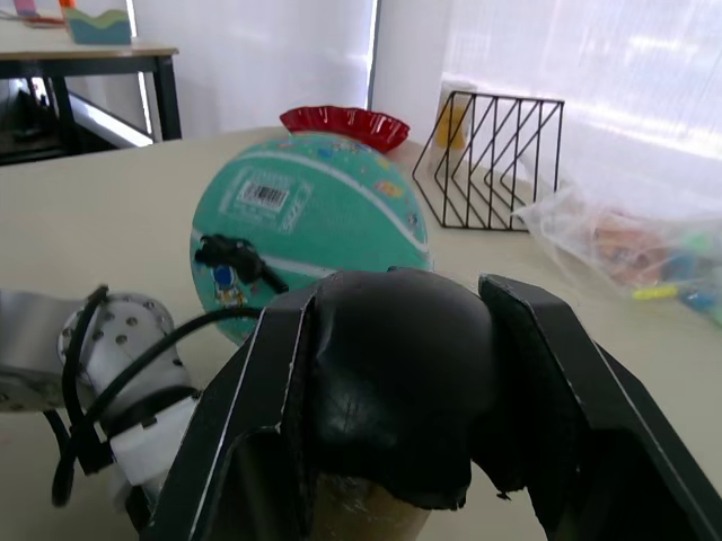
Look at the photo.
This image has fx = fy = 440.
**Depth-wise, point <323, 142> or point <689, 51>: which comes first?**
Point <323, 142>

**please estimate depth for point <132, 413>
In centimeters, please.**
20.9 cm

**How far away does point <351, 308> sit from the point where this was shot (centimeters)?**
7.1 cm

**Is point <299, 109> out past 200 cm from the camera? Write 1 for yes and 0 for no.**
0

